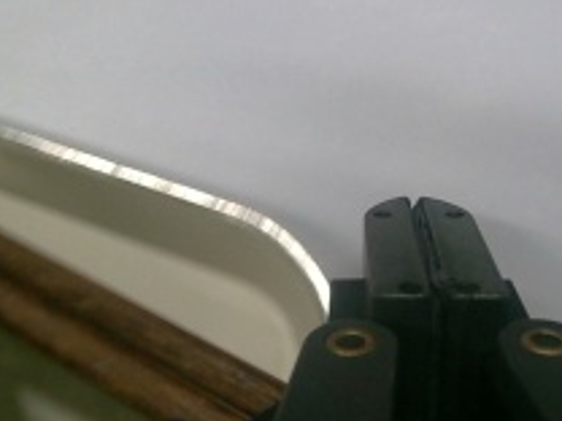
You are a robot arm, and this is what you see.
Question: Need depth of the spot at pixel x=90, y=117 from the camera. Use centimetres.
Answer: About 14.6 centimetres.

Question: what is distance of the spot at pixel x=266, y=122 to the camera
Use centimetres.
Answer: It's 13.7 centimetres away.

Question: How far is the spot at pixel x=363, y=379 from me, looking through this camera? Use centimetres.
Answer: The spot at pixel x=363, y=379 sits about 6.3 centimetres away.

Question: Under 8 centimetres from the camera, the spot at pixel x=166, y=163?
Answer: nope

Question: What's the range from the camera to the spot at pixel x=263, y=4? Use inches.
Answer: The depth is 6.0 inches.

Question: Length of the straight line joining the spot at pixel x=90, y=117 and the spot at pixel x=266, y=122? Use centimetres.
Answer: ~4.3 centimetres

